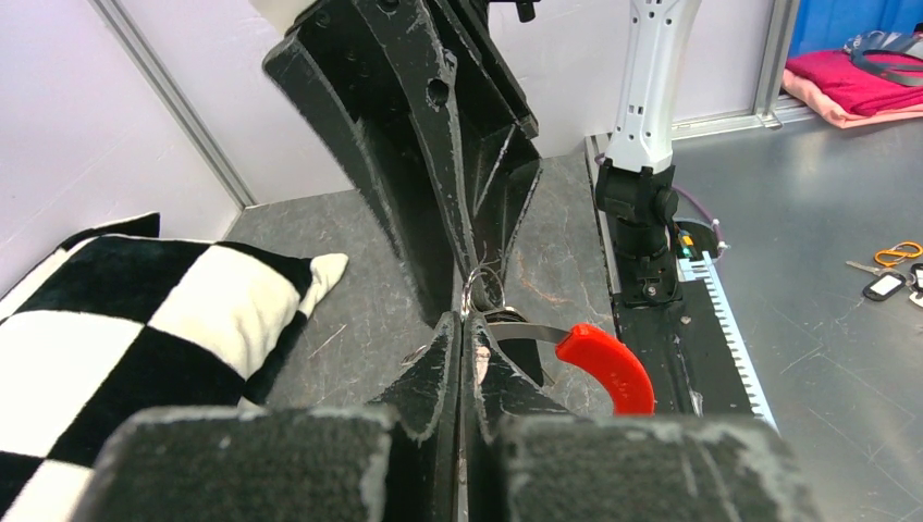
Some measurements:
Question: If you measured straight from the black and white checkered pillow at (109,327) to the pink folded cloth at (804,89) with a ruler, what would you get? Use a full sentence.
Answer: The 3D distance between the black and white checkered pillow at (109,327) and the pink folded cloth at (804,89) comes to 104.3 cm.

